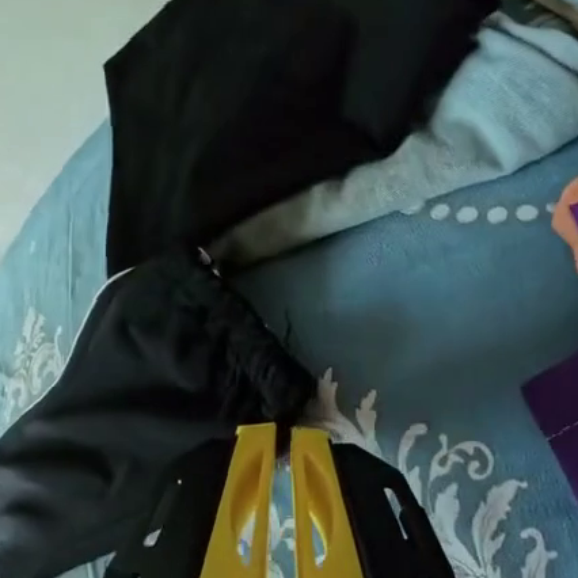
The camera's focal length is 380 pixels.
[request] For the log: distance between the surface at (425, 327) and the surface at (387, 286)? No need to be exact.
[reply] approx. 3 centimetres
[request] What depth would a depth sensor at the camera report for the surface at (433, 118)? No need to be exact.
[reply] approx. 20 centimetres
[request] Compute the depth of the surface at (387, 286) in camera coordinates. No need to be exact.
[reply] approx. 19 centimetres
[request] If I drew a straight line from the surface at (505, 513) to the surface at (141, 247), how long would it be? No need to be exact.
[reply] approx. 25 centimetres
